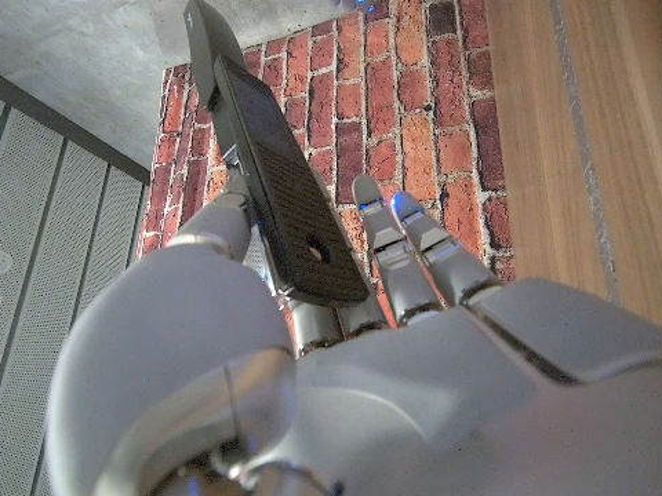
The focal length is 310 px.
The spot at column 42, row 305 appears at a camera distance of 1.094 m.
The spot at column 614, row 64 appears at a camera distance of 0.257 m.
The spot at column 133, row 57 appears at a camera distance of 0.951 m.
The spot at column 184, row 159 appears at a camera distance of 0.817 m.
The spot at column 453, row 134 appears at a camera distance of 0.624 m.
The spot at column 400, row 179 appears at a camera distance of 0.628 m.
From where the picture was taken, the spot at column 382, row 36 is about 0.732 m away.
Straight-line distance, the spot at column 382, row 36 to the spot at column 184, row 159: 0.573 m.
